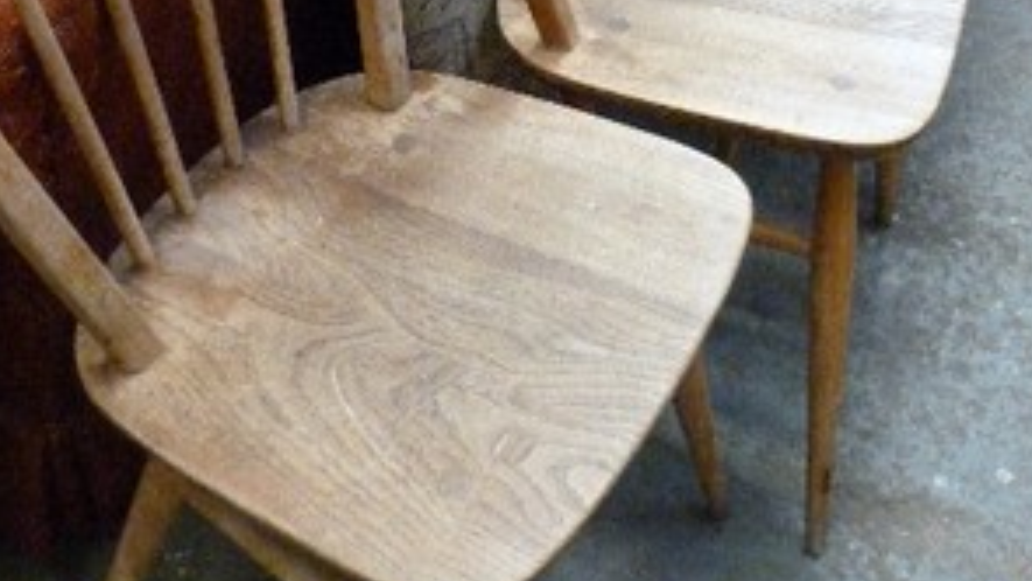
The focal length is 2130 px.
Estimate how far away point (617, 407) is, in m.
1.22
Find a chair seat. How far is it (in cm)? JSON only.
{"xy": [421, 337], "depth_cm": 126.8}
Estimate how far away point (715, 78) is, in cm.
143.0
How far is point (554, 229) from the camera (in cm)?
132.8
